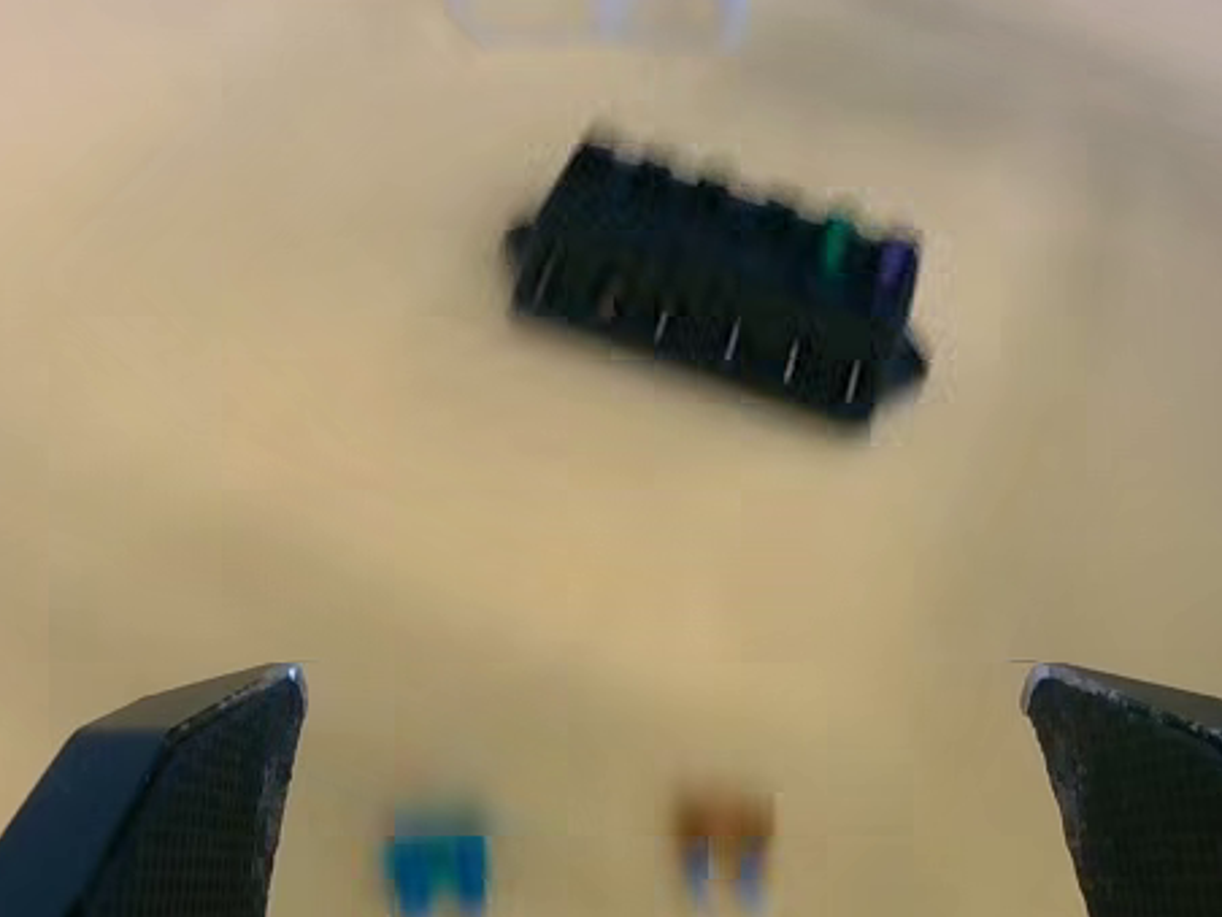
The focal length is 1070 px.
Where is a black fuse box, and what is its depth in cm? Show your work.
Pixel: (779, 301)
Endpoints: (525, 223), (908, 339)
Size in pixels = √((908 - 525)² + (339 - 223)²) = 400 px
Actual size ≈ 9.3 cm
Distance from the camera = focal length · actual size / size in pixels = 1070 · 9.3 / 400 = 24.9 cm
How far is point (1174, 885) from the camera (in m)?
0.078
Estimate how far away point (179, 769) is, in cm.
7.3
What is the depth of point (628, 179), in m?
0.257
